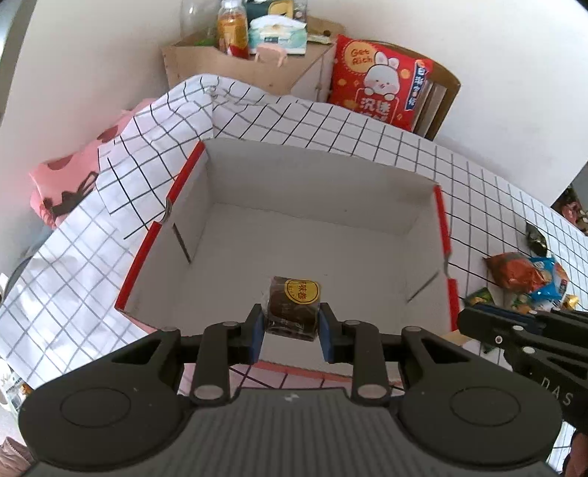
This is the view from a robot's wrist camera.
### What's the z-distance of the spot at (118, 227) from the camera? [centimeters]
33.2 centimeters

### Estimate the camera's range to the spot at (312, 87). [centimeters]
72.0 centimeters

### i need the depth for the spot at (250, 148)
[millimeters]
295 millimeters

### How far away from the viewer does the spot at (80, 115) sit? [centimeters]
39.6 centimeters

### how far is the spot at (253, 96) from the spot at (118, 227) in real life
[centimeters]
38.5 centimeters

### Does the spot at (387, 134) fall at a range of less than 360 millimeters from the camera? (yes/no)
No

